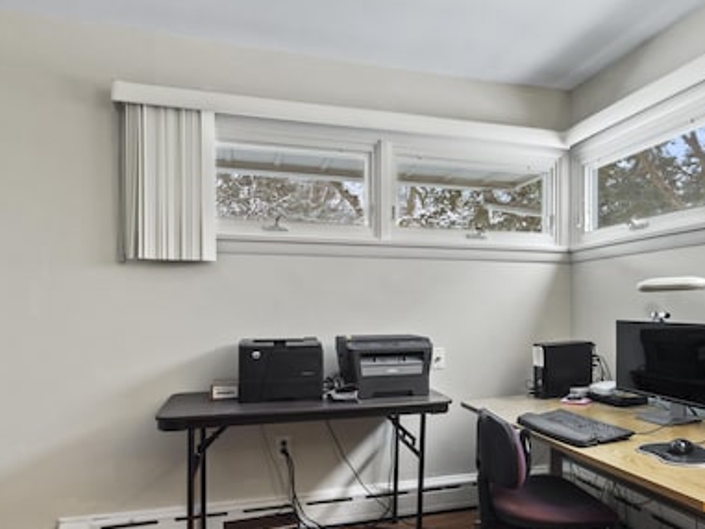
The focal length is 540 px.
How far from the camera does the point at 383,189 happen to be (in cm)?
313

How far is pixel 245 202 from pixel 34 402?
4.54 ft

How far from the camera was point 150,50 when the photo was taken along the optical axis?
119 inches

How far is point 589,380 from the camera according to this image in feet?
9.10

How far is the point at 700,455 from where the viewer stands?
1603mm

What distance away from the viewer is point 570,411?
2.32 metres

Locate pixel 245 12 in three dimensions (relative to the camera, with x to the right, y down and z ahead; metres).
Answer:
(-0.47, -1.17, 2.79)

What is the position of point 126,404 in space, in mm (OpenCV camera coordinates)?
(-1088, 701, 2829)

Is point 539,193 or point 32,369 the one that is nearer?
point 32,369

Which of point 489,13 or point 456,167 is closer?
point 489,13

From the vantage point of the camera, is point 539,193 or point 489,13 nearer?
point 489,13

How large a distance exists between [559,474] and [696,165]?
1.67 metres

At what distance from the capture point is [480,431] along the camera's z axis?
2.03 m

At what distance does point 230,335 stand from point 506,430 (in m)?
1.61

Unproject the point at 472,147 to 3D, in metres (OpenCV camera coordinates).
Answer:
(0.74, -0.70, 3.25)

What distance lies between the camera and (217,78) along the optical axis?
3.05 metres

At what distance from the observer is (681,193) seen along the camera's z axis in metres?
2.54

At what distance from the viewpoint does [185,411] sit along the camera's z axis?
2.35 m

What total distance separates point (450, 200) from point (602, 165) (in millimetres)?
953

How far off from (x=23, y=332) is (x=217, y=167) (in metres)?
1.20

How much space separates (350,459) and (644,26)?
8.98 ft
